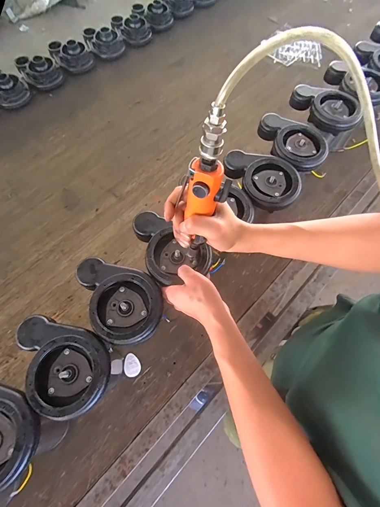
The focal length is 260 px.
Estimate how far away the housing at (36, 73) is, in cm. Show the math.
Edges: (19, 72), (63, 72)
Actual span ≈ 14.9 cm
Span in the image = 63 − 19 = 44 px
Distance from the camera = focal length × actual span ÷ span in the image = 260 × 14.9 ÷ 44 = 88.0 cm
